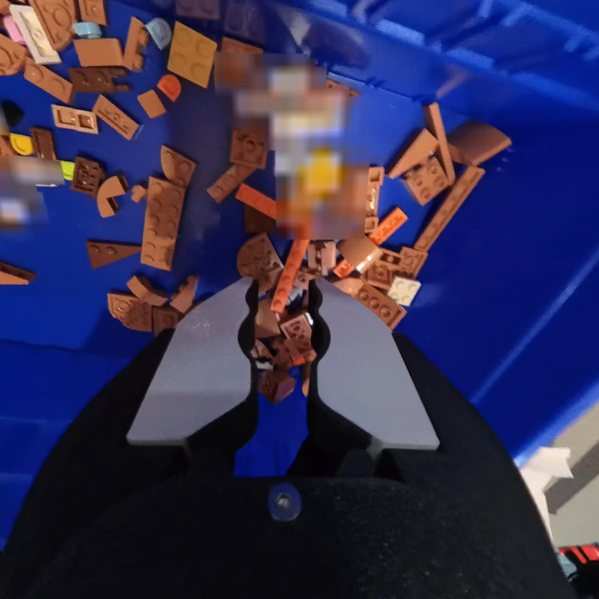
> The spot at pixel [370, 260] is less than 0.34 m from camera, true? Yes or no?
Yes
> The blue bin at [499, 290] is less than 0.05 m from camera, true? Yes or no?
No
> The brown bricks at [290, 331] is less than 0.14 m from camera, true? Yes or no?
No
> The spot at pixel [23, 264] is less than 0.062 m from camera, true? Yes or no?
No
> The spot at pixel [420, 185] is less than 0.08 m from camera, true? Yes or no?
No
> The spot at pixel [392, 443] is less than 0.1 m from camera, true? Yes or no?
Yes
